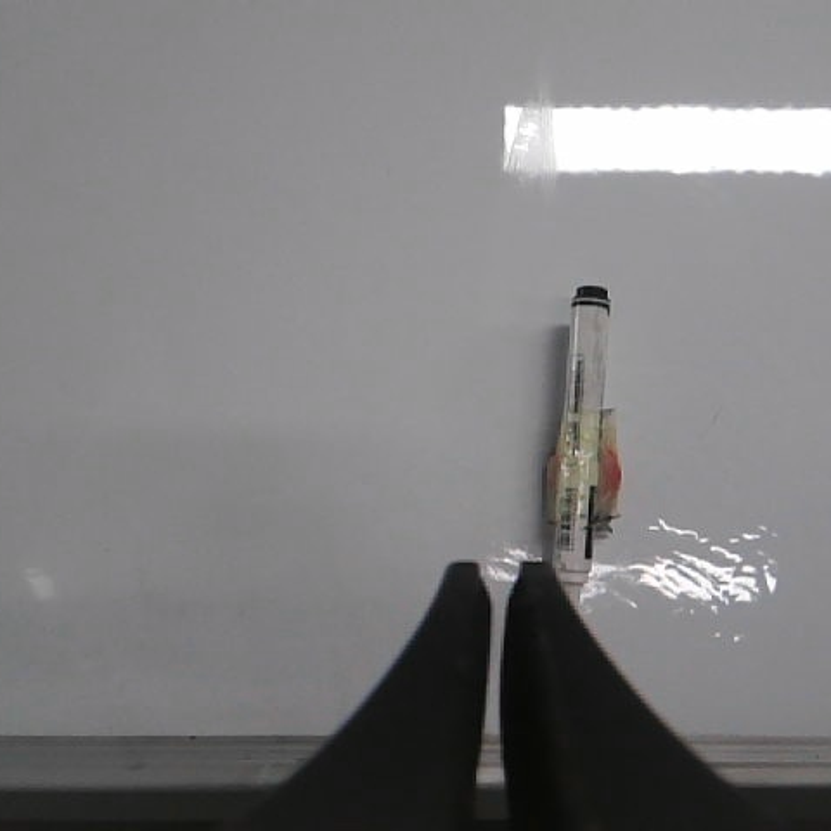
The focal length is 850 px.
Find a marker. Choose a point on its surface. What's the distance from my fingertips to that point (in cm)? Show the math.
Where the fingertips would meet: at (498, 623), depth ≈ 11.6 cm
Marker: at (582, 433), depth ≈ 32.6 cm
Forward = object depth - fingertip depth = 32.6 - 11.6 = 21.0 cm
Right of the fingertips ≈ 3.1 cm
Down from the fingertips ≈ -1.3 cm
Distance = √(forward² + right² + down²) = √(21.0² + 3.1² + (-1.3)²) = 21.3 cm
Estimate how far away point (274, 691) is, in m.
0.33
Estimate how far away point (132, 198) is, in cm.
35.4
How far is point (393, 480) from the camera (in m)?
0.34
